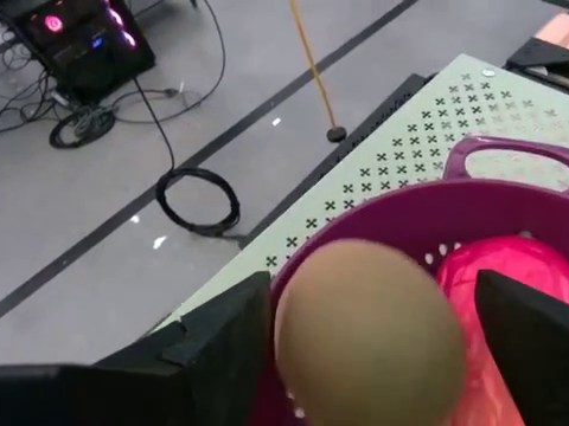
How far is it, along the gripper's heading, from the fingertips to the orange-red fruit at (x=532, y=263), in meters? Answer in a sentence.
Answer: The along-axis distance from the fingertips to the orange-red fruit at (x=532, y=263) works out to 0.017 meters.
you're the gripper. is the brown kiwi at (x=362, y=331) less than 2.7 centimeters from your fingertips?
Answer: Yes.
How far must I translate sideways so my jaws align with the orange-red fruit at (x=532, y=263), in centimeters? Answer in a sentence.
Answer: Lining my fingers up with the orange-red fruit at (x=532, y=263) takes a sideways move of 5.5 centimeters to the right.
